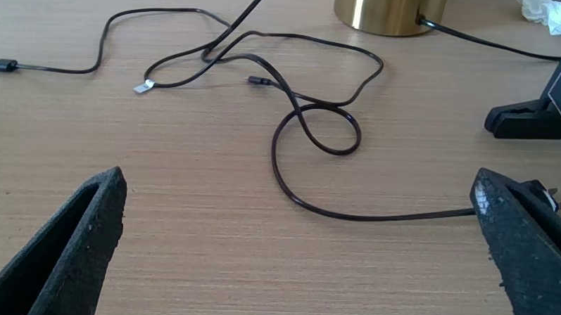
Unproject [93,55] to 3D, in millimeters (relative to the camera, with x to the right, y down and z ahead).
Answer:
(-184, -100, 449)

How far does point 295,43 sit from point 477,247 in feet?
0.90

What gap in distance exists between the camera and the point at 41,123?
1.219 feet

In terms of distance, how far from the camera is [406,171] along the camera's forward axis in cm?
34.2

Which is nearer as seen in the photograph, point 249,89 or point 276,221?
point 276,221

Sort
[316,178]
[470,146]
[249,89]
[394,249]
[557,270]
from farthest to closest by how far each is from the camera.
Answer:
[249,89]
[470,146]
[316,178]
[394,249]
[557,270]

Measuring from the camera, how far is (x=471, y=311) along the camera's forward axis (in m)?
0.26

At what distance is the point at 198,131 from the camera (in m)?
0.37

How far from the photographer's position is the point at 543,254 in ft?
0.29

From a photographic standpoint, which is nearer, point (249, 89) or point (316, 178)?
point (316, 178)

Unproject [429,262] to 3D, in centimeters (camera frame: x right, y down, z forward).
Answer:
(9.3, 6.6, 28.2)

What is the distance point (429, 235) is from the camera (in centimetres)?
29.8

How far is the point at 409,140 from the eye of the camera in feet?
1.21

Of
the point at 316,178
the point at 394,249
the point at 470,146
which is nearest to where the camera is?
the point at 394,249

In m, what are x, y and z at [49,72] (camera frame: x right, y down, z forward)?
(-0.217, -0.079, 0.424)

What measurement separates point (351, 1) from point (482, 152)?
217 millimetres

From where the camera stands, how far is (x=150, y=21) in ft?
1.64

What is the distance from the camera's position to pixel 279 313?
9.94 inches

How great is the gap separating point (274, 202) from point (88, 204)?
0.22m

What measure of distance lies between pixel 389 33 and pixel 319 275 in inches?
11.95

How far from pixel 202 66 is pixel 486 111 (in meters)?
0.26

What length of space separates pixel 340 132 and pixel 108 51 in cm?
25.0
